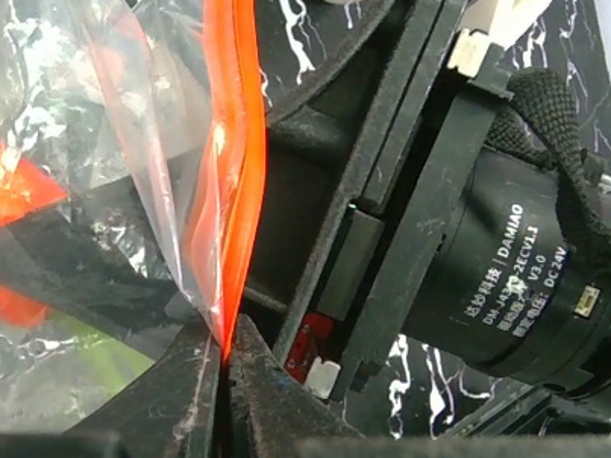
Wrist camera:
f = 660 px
Operator: I'm trying to figure out if the surface at (464, 247) or the surface at (126, 396) is closer to the camera. Which?
Robot: The surface at (126, 396).
Operator: The surface at (117, 325) further away than the surface at (282, 91)? Yes or no?
Robot: No.
Operator: What is the depth value of the surface at (457, 116)? Give it in cm.
Robot: 14.8 centimetres.
Operator: Who is nearer to the camera, the surface at (264, 452) or the surface at (267, 266)?
Robot: The surface at (264, 452).
Operator: Straight-line distance, the surface at (282, 91) to the surface at (464, 247)? Give it in cm.
Robot: 25.8 centimetres.
Operator: How far apart are the surface at (126, 396) and the surface at (117, 325) in real space, point to point? Give it in cm.
Robot: 6.9 centimetres.
